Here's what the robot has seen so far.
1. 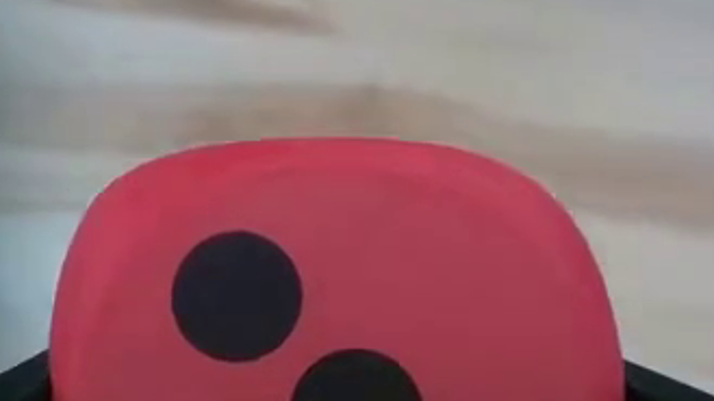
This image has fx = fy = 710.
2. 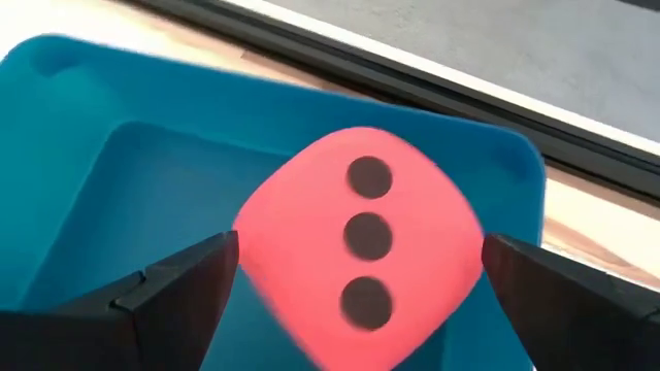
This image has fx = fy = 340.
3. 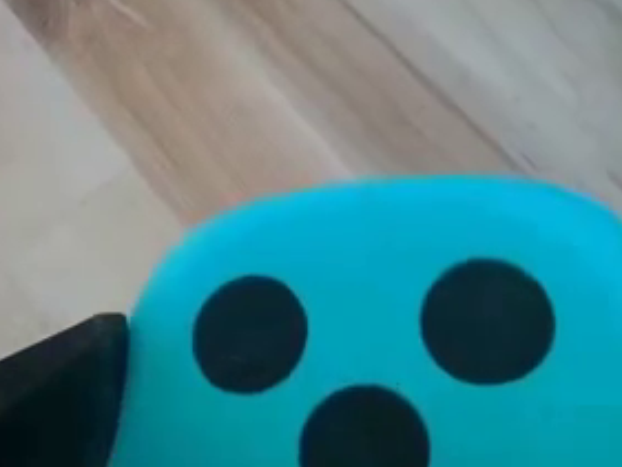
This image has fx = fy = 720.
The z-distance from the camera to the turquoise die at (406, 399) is 4 inches.
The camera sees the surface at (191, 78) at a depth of 8 inches.
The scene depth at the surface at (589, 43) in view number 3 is 8 inches.
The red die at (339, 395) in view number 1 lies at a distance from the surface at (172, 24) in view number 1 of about 6 inches.
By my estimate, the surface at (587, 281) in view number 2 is 3 inches from the camera.
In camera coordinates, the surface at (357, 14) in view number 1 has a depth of 9 inches.
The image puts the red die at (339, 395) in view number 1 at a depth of 3 inches.
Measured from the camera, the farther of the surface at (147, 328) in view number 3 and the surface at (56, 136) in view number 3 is the surface at (56, 136) in view number 3.
